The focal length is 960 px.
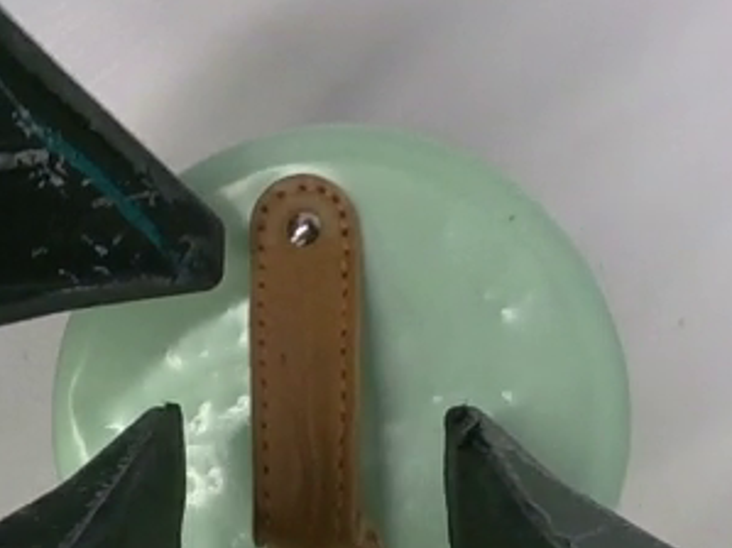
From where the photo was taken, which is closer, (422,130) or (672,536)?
(672,536)

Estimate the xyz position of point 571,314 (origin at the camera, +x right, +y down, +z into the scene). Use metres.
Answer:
(0.035, 0.007, 0.165)

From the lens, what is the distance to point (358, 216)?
0.551 ft

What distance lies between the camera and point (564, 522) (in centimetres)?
9.6

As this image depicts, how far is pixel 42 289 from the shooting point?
141mm

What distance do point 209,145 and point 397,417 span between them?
212 mm

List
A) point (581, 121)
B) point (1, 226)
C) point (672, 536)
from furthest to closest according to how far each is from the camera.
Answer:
point (581, 121) > point (672, 536) > point (1, 226)

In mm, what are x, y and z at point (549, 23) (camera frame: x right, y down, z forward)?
(65, -89, 347)

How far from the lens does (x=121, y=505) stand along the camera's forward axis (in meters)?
0.10

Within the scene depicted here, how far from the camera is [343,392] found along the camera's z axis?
0.522ft

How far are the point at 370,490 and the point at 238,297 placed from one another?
0.04m

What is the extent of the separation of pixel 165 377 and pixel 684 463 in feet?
0.69

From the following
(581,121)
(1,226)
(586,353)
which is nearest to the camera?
(1,226)

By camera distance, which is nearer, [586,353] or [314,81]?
[586,353]

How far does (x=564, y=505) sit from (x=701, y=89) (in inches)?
10.63

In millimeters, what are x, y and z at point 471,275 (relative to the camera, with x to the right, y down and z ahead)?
(18, 0, 166)

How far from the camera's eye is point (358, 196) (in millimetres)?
170

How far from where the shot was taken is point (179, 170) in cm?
35.3

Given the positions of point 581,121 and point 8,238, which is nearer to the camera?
point 8,238

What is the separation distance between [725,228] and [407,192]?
0.20m

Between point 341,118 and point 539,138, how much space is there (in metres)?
0.07

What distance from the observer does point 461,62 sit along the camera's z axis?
0.35 m

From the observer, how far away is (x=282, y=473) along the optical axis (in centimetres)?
15.7
